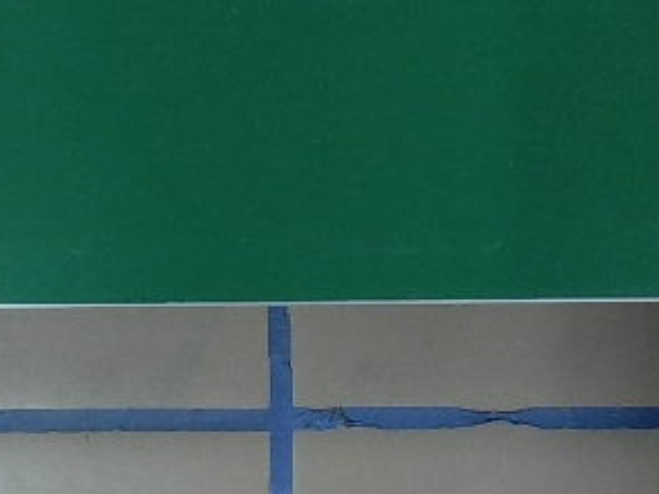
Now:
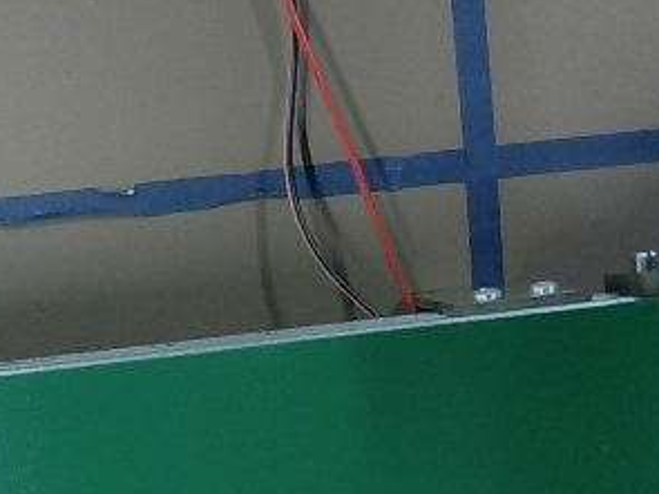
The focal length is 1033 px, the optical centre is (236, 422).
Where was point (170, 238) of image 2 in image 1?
out of view
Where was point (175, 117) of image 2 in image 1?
out of view
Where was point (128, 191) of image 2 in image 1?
out of view
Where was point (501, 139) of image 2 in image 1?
out of view
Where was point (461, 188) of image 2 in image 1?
out of view
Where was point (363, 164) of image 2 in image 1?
out of view
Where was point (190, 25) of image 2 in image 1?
out of view
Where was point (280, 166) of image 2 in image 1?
out of view
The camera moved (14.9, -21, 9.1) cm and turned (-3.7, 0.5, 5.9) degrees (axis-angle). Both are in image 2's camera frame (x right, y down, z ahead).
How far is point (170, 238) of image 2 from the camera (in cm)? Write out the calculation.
Same point in image 1: out of view, so can't triangulate
Depth ≈ 31.3 cm
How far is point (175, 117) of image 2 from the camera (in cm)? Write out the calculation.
Same point in image 1: out of view, so can't triangulate
Depth ≈ 30.7 cm
